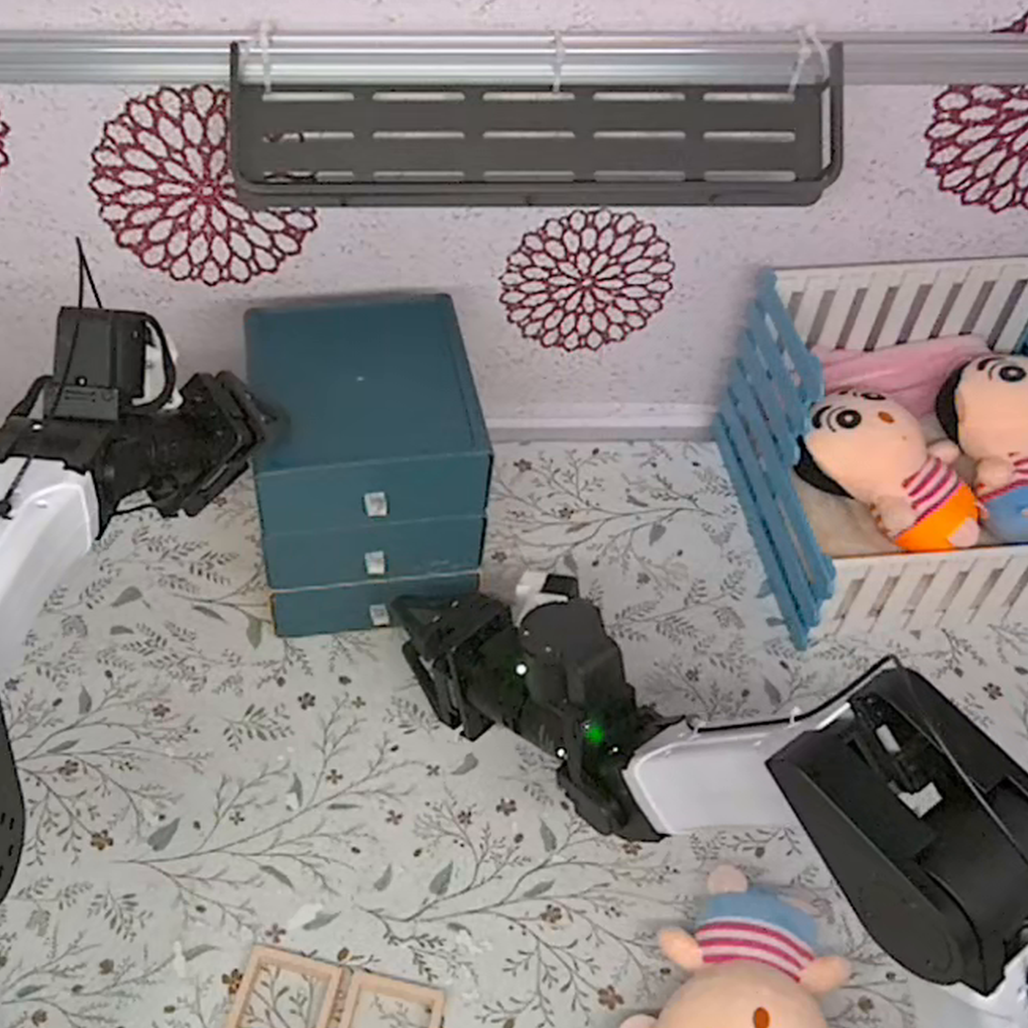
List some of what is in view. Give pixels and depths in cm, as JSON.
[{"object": "teal drawer cabinet", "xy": [378, 479], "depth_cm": 93.9}, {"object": "plush doll orange pants", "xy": [948, 521], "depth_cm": 103.6}, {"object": "plush doll blue pants", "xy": [1012, 416], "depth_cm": 103.9}, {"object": "pink crib blanket", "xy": [916, 368], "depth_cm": 114.0}]
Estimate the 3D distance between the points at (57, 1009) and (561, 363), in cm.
78.1
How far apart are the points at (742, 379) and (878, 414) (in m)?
0.159
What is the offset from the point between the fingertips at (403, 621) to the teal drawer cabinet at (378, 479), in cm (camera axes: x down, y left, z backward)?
-11.5, 2.1, 2.8
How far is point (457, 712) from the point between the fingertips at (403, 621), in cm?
10.1
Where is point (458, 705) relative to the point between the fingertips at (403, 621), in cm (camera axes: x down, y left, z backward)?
5.9, -4.1, 7.3
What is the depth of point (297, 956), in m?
0.888
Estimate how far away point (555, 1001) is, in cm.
87.2
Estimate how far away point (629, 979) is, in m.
0.879
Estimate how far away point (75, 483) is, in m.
0.678
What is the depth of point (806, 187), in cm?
95.4
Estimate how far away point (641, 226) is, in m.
1.112
